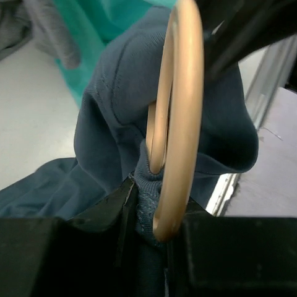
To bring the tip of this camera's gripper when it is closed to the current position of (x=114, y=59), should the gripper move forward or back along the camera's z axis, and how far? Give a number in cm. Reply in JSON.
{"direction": "back", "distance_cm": 2.5}

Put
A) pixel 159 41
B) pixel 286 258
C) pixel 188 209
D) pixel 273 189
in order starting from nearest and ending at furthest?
pixel 286 258 < pixel 188 209 < pixel 159 41 < pixel 273 189

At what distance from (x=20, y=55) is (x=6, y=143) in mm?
171

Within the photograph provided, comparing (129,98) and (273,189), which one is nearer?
(129,98)

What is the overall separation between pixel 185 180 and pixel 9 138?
43.8cm

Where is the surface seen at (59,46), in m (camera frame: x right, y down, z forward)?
(-0.122, -0.139, 0.339)

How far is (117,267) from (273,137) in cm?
41.9

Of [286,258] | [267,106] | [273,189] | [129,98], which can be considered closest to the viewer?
[286,258]

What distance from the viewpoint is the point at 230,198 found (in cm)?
38.4

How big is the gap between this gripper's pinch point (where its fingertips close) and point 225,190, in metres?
0.274

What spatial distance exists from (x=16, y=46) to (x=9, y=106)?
12.0 cm

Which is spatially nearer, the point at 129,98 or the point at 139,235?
the point at 139,235

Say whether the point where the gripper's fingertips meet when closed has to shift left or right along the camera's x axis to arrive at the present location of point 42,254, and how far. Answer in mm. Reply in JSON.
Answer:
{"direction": "left", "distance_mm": 17}

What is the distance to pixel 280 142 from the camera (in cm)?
40.7

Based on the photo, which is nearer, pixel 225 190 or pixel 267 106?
pixel 225 190

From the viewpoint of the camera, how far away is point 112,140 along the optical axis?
17.5cm

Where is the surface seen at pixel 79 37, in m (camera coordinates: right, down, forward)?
(-0.114, -0.184, 0.409)

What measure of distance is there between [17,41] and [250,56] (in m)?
0.442

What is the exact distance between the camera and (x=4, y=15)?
0.459 metres

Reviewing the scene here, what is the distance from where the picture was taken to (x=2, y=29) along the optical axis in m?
0.451

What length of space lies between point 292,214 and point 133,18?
399mm

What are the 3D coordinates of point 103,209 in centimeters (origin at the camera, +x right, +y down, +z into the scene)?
(-1.6, 2.2, 8.9)

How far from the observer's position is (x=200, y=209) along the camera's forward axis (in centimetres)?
8.7

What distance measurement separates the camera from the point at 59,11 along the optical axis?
30.8cm

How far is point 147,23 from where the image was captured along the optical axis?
12.2 cm

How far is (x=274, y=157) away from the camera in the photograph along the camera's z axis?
1.311ft

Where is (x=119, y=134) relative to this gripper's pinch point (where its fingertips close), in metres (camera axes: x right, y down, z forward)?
(-0.022, -0.027, 0.009)
